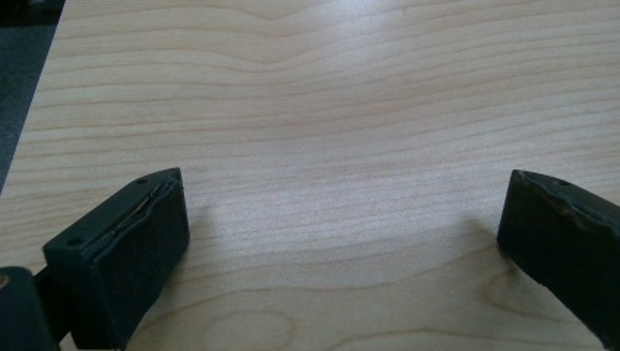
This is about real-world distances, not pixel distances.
The spot at (601, 60) lies at a distance from the spot at (392, 89) of about 8 cm.
From the viewpoint of this photo, the spot at (255, 87) is 12 cm away.
Given the spot at (392, 89) and the spot at (186, 321), the farther one from the lens is the spot at (392, 89).
The z-distance from the camera to the spot at (468, 160) is 10 cm.
